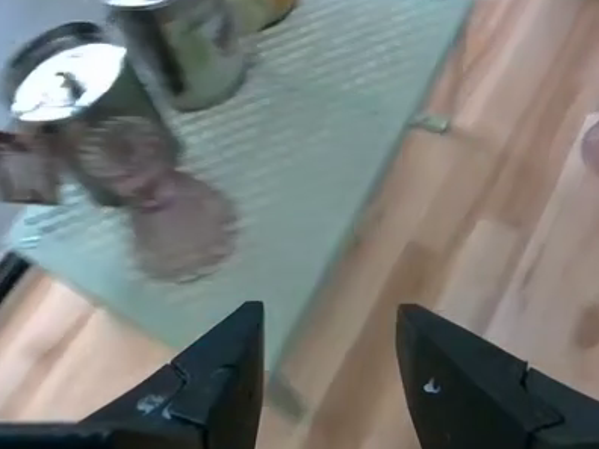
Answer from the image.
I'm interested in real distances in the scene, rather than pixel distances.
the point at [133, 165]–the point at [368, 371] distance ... 0.253m
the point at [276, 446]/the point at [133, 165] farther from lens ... The point at [276, 446]
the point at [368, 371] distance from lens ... 0.393m
